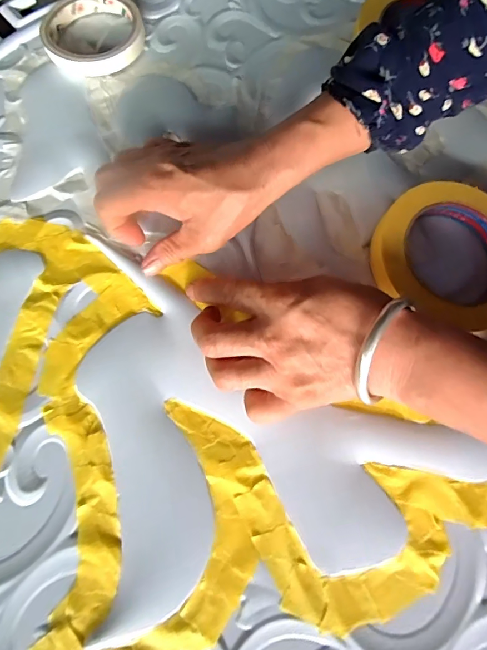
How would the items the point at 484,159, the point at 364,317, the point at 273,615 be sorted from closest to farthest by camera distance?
the point at 364,317 < the point at 273,615 < the point at 484,159

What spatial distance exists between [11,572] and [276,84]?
40.5 cm

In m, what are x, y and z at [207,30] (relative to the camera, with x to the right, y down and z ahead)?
(-0.036, -0.294, 0.364)

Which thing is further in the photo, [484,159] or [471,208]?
[484,159]

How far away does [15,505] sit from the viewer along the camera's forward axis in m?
0.31

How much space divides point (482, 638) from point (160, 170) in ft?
1.14

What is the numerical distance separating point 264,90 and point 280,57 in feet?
0.15

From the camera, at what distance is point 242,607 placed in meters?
0.30

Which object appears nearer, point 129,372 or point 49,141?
point 129,372

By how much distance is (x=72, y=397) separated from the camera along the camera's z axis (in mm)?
314

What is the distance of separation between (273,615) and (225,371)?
0.14 metres

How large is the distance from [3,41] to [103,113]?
0.451 feet

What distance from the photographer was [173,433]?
1.021 ft

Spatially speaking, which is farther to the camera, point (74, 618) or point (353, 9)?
point (353, 9)

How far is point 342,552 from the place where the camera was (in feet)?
0.99

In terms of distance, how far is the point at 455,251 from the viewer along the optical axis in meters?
0.33

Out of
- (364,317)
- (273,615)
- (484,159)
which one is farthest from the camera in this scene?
(484,159)

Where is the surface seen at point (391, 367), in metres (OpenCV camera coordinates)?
(0.087, 0.020, 0.256)

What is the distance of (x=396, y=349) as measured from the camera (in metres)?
0.25

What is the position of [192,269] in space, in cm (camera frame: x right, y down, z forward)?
(-3.8, -4.8, 32.3)

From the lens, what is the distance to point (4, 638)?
29.8 centimetres

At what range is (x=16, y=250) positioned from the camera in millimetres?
330

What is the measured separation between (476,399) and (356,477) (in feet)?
0.33
